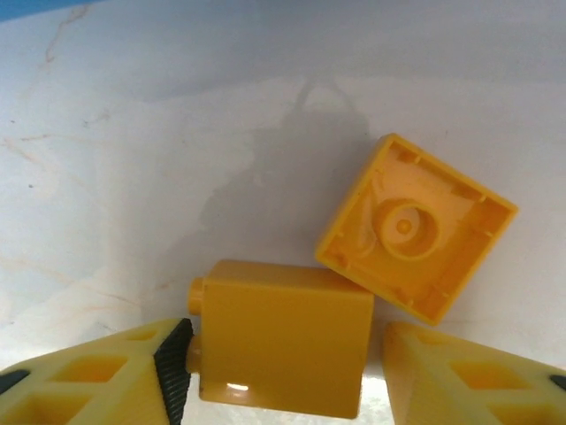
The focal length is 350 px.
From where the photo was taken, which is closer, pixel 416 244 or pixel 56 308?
pixel 416 244

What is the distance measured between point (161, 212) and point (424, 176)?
0.065 m

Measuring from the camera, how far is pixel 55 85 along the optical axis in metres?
0.088

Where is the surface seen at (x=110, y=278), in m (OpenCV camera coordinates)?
(-0.047, 0.018, 0.096)

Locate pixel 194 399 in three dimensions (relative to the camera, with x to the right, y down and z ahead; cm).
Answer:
(-2.5, 5.4, 10.0)

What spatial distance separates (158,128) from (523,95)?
88 millimetres

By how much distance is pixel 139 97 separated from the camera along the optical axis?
0.286 ft

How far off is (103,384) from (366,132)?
76 millimetres

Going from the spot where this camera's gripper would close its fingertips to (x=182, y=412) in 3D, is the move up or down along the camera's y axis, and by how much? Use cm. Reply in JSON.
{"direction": "down", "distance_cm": 2.0}

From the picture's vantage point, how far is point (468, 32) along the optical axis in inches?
3.12

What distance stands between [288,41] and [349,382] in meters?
0.081

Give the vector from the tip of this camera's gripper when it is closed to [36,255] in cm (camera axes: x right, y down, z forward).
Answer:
(-7.0, -2.2, 0.2)

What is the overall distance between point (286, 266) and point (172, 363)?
0.036 metres

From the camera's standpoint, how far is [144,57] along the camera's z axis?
85mm

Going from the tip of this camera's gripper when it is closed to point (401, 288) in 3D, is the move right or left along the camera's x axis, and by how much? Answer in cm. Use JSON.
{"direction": "right", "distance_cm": 2.7}

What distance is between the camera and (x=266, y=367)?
0.264 ft

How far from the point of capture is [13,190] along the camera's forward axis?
94mm

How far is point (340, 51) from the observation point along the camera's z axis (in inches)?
3.22

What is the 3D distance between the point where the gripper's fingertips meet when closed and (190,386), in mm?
32

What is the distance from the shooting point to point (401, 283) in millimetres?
80

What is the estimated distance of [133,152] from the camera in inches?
3.52

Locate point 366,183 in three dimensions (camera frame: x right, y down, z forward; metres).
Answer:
(0.018, -0.006, 0.075)
